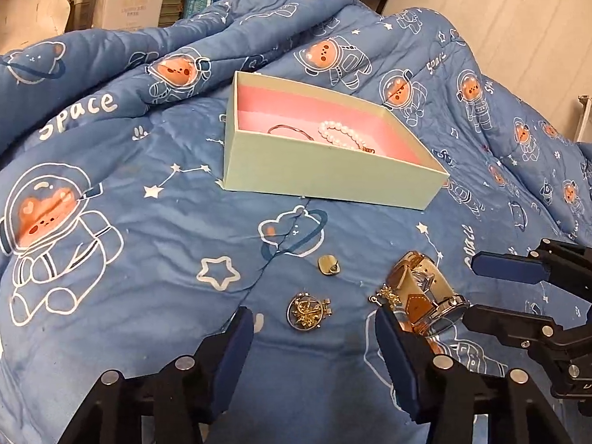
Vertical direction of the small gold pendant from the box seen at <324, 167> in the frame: down
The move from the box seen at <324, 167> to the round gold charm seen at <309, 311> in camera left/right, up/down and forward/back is 1.0 cm to the left, 9.1 cm down and 5.4 cm back.
